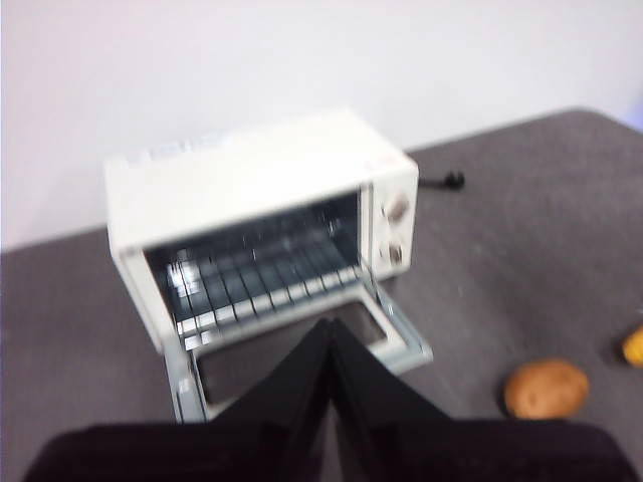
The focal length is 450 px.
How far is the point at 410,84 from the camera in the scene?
909mm

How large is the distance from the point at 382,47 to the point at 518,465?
878mm

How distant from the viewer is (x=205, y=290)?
0.632 m

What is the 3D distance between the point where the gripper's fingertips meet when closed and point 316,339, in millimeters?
12

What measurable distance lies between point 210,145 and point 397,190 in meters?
0.261

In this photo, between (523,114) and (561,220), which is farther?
(523,114)

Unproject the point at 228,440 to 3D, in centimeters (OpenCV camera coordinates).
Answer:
(-1.2, 2.4, 5.5)

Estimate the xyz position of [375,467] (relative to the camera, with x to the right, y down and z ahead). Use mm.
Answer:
(7, 34, 69)

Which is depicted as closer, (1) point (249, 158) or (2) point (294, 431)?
(2) point (294, 431)

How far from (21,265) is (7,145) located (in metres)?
0.197

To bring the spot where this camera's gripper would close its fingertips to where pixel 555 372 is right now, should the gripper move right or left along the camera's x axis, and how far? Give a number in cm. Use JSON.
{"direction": "right", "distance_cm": 24.2}

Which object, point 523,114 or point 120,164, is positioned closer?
point 120,164

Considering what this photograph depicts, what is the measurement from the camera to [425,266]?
0.710m

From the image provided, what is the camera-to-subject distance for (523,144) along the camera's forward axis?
38.94 inches

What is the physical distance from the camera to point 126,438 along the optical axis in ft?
0.182

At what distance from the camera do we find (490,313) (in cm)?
63.3

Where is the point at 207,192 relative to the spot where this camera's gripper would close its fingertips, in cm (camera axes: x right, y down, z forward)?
(-14.2, -8.7, 40.5)

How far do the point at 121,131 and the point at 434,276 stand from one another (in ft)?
1.833

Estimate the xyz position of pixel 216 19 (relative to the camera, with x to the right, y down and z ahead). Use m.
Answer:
(-0.174, -0.344, 0.708)

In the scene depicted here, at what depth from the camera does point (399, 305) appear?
2.139ft

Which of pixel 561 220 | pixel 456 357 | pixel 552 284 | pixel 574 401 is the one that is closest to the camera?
pixel 574 401

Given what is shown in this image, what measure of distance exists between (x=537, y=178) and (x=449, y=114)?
0.767 ft

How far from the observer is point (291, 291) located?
62.6 centimetres

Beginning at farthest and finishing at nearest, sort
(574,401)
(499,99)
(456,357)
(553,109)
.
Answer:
(553,109) > (499,99) > (456,357) > (574,401)

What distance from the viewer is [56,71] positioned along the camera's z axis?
670mm

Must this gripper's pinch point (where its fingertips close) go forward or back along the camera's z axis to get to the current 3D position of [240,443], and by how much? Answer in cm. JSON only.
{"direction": "back", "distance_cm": 6.9}

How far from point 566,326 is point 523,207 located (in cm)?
27.0
